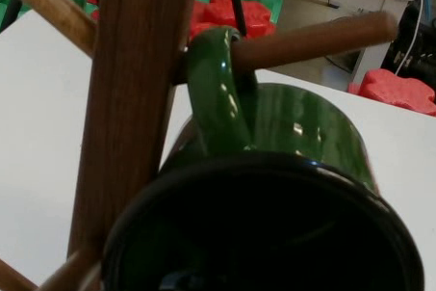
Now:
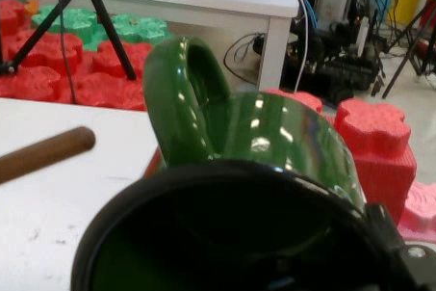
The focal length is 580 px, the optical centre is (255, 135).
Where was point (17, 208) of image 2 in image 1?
hidden
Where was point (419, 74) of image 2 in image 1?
out of view
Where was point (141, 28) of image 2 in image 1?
out of view
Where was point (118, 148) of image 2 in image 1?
hidden
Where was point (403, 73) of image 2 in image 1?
out of view
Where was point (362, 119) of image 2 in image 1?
out of view
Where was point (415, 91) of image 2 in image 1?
out of view
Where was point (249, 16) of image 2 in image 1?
out of view
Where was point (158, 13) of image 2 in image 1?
out of view
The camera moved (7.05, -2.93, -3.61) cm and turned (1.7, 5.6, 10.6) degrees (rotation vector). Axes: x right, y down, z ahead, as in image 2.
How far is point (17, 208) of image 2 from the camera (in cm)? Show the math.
In image 1: hidden, so can't triangulate
Depth ≈ 62.5 cm
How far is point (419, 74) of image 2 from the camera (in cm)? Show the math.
In image 1: out of view, so can't triangulate
Depth ≈ 259.9 cm
